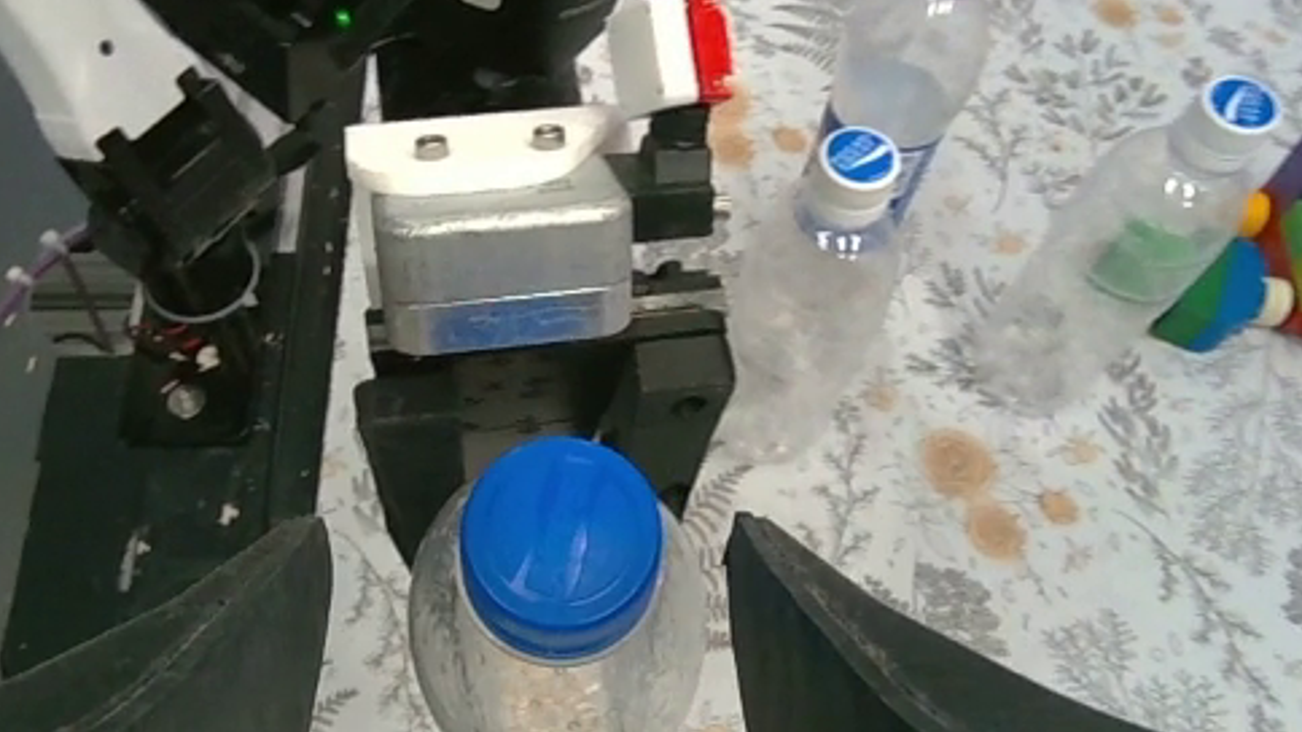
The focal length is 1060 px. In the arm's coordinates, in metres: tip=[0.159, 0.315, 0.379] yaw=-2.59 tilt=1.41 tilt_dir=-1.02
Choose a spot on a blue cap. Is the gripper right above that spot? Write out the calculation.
Blue cap: pixel (566, 520)
Going straight down, the gripper lands at: (529, 543)
Gap right in the picture ≈ 0.005 m
Gap up in the picture ≈ 0.003 m
Picture right, in the arm's axes = (cos(yaw), sin(yaw)) = (cos(-2.59), sin(-2.59)) = (-0.852, -0.524)
Picture up, in the arm's axes = (-sin(yaw), cos(yaw)) = (0.524, -0.852)
Move = gap right × picture right + gap up × picture up = 0.005 × (-0.852, -0.524) + 0.003 × (0.524, -0.852) = (-0.003, -0.005) m
Goal = tip + move = (0.159, 0.315) + (-0.003, -0.005) = (0.156, 0.310) m
Length of the move = √((-0.003)² + (-0.005)²) = 0.006 m
Lined up (within 0.02 m)? 0.006 < 0.02, so yes
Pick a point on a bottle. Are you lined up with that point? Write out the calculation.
Bottle: pixel (1158, 211)
Going straight down, the gripper lands at: (529, 543)
Gap right in the picture ≈ 0.261 m
Gap up in the picture ≈ 0.235 m
Picture right, in the arm's axes = (cos(yaw), sin(yaw)) = (cos(-2.59), sin(-2.59)) = (-0.852, -0.524)
Picture up, in the arm's axes = (-sin(yaw), cos(yaw)) = (0.524, -0.852)
Move = gap right × picture right + gap up × picture up = 0.261 × (-0.852, -0.524) + 0.235 × (0.524, -0.852) = (-0.099, -0.337) m
Goal = tip + move = (0.159, 0.315) + (-0.099, -0.337) = (0.060, -0.022) m
Length of the move = √((-0.099)² + (-0.337)²) = 0.351 m
Lined up (within 0.02 m)? 0.351 ≥ 0.02, so no
